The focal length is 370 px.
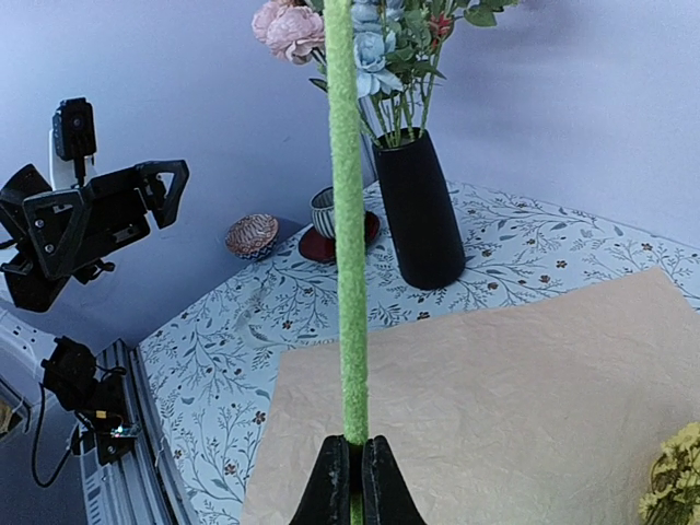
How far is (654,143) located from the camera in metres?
0.373

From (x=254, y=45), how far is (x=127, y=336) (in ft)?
2.189

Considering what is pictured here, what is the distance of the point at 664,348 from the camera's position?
1.002ft

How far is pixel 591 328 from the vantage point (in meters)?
0.369

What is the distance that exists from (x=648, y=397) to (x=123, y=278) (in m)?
0.857

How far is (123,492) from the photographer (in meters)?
0.366

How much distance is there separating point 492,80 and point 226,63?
0.501 m

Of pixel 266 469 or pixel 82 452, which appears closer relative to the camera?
pixel 266 469

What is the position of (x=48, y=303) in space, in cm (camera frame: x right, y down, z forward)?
(-35.5, 5.1, 33.4)

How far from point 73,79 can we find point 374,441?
2.399ft

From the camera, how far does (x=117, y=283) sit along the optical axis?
651mm

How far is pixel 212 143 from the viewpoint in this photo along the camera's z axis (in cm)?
68.5

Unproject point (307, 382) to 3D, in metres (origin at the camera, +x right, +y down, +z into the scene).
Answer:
(-0.055, 0.154, 0.451)

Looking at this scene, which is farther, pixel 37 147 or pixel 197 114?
pixel 197 114

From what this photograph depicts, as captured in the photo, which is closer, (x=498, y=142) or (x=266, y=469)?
(x=266, y=469)

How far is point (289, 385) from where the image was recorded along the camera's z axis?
457 mm

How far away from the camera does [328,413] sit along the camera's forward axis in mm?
404
